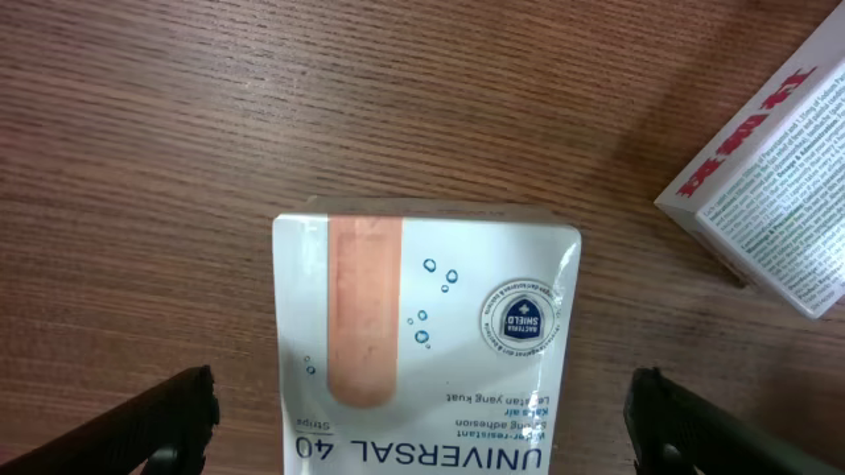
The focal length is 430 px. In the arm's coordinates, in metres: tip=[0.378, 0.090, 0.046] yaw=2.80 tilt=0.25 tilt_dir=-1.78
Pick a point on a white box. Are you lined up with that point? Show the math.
White box: at (755, 195)
Spot straight below the gripper: (422, 352)
Gap right in the picture ≈ 0.089 m
Gap up in the picture ≈ 0.041 m
Picture right, in the arm's axes = (cos(yaw), sin(yaw)) = (cos(2.80), sin(2.80)) = (-0.942, 0.335)
Picture up, in the arm's axes = (-sin(yaw), cos(yaw)) = (-0.335, -0.942)
Move = gap right × picture right + gap up × picture up = 0.089 × (-0.942, 0.335) + 0.041 × (-0.335, -0.942) = (-0.098, -0.009) m
New position = tip + move = (0.378, 0.090) + (-0.098, -0.009) = (0.280, 0.081) m
Distance to move = √((-0.098)² + (-0.009)²) = 0.098 m
Lined up (within 0.02 m)? 0.098 ≥ 0.02, so no
